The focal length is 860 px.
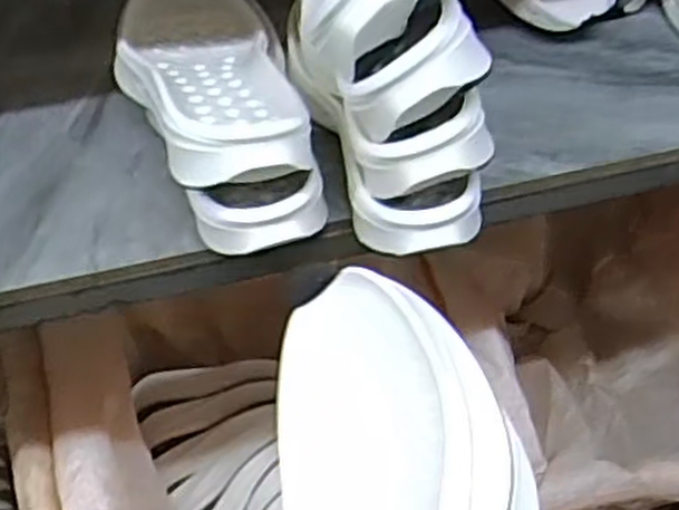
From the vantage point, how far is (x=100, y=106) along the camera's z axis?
0.734m

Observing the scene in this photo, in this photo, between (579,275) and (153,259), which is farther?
(579,275)

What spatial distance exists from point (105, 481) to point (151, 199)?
0.436m

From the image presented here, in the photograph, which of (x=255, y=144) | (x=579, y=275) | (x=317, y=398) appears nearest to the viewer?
(x=317, y=398)

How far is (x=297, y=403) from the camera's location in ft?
1.301

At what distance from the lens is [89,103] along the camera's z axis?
29.17 inches

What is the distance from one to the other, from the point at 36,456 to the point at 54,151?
43.4cm

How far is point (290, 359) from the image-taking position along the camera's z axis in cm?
40.7

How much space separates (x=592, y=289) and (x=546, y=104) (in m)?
0.783

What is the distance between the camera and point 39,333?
1.034m

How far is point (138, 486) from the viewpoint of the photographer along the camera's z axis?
1.065 metres

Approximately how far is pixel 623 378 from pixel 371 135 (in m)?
0.981

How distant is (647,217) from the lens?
1347mm

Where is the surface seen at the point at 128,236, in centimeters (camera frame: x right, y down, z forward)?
(-14.9, -1.2, 63.7)

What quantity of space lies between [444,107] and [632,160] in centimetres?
22.9

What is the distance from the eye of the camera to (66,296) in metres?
0.625

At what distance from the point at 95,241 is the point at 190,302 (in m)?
0.693

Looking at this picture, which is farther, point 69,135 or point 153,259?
point 69,135

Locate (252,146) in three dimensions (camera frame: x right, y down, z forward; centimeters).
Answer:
(-5.2, -6.5, 54.0)

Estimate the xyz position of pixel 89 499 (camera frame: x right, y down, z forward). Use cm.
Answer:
(-27.1, 26.8, 95.5)

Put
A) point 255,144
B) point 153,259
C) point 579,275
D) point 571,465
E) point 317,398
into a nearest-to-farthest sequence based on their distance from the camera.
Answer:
point 317,398 < point 255,144 < point 153,259 < point 571,465 < point 579,275

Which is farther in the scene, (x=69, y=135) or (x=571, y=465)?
(x=571, y=465)

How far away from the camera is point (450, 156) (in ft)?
1.750
